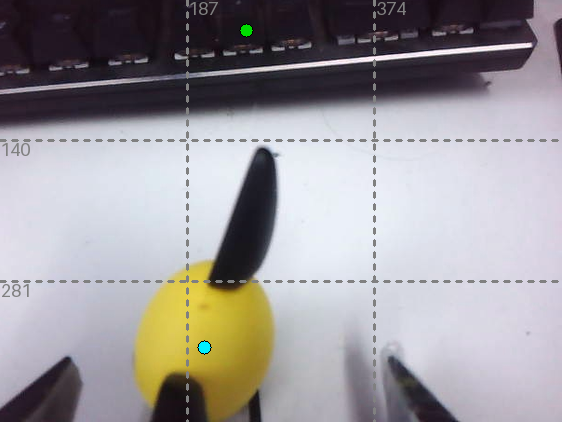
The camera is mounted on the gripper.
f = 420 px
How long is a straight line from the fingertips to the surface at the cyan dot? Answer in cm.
around 2.0cm
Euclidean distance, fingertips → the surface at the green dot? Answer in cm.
around 12.1cm
